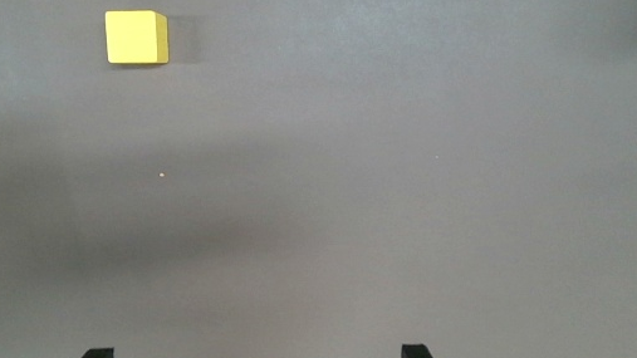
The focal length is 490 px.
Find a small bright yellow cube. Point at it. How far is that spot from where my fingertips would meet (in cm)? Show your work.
Where the fingertips would meet: at (258, 354), depth ≈ 16.4 cm
Small bright yellow cube: at (135, 32), depth ≈ 47.2 cm
Forward = object depth - fingertip depth = 47.2 - 16.4 = 30.8 cm
Right of the fingertips ≈ -14.1 cm
Down from the fingertips ≈ -20.2 cm
Straight-line distance = √(forward² + right² + down²) = √(30.8² + (-14.1)² + (-20.2)²) = 39.4 cm
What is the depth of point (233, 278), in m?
0.578
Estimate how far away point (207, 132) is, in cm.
54.3
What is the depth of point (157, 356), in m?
0.600
